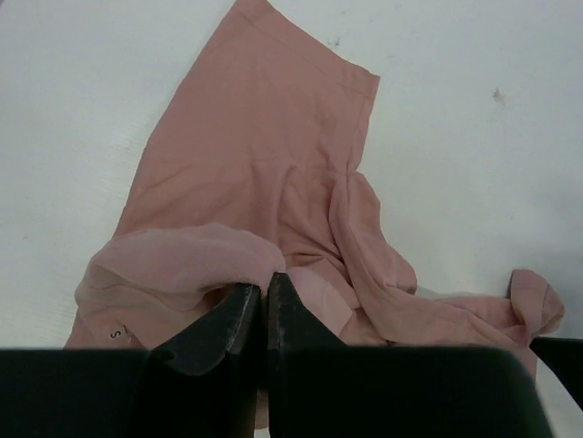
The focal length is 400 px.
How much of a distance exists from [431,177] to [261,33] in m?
0.22

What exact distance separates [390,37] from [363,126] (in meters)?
0.10

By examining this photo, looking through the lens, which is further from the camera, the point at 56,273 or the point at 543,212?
the point at 543,212

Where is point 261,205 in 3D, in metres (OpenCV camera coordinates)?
(-0.027, -0.012, 0.359)

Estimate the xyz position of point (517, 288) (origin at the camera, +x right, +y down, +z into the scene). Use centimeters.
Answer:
(23.3, 7.2, 41.5)

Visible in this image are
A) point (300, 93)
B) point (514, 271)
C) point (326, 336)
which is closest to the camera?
point (326, 336)

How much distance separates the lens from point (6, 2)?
343 mm

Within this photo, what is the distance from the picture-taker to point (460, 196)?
0.42 metres

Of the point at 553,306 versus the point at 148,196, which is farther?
the point at 553,306

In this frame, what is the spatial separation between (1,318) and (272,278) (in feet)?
1.00

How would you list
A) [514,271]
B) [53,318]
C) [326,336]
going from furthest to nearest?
[514,271]
[53,318]
[326,336]

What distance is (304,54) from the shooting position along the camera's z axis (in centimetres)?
39.4

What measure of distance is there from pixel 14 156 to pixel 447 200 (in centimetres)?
40.4

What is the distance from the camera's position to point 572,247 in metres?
0.45

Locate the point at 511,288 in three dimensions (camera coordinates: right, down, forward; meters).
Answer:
(0.228, 0.073, 0.419)

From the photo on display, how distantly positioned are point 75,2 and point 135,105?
0.10 m

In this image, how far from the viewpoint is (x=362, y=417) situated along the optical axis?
3.0 cm

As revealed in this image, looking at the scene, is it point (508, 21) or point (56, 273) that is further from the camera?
point (508, 21)

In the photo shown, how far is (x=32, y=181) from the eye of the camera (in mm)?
335

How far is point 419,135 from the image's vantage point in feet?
1.37

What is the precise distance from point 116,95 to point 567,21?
1.629 ft

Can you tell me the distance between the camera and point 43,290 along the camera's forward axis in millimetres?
330

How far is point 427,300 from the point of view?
36.9 cm
